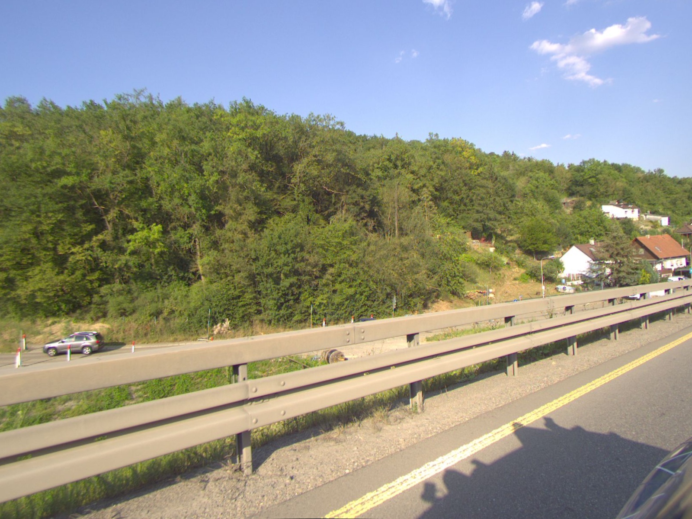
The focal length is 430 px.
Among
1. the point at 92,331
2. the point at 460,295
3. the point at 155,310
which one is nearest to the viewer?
the point at 92,331

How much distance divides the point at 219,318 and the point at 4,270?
2272 centimetres

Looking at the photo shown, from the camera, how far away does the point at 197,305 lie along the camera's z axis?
141 ft

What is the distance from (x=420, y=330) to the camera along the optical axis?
47114 millimetres

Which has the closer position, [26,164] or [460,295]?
[26,164]

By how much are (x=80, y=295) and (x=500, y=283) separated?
206 feet

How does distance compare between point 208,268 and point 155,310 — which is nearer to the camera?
point 155,310

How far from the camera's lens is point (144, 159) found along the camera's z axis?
4472 centimetres

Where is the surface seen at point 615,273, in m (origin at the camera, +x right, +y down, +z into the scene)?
(44.00, 2.17, 72.55)

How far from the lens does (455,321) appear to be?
53117 mm

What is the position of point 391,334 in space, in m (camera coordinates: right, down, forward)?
(4.65, 7.45, 44.75)

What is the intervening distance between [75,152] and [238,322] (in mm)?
23057

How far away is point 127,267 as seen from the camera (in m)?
45.2

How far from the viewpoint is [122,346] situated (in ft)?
129

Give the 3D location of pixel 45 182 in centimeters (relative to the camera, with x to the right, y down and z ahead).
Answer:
(-3156, -775, 4354)

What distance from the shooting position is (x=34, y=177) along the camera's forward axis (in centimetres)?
4312

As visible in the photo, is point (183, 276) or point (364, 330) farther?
point (183, 276)

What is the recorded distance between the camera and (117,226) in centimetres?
5102

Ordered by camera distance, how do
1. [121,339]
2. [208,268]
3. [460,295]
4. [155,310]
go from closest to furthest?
[121,339], [155,310], [208,268], [460,295]

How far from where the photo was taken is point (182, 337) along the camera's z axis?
41664mm

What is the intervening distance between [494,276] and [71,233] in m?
64.3

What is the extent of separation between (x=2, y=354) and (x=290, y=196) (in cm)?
3817

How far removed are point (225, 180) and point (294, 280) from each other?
16.2 m
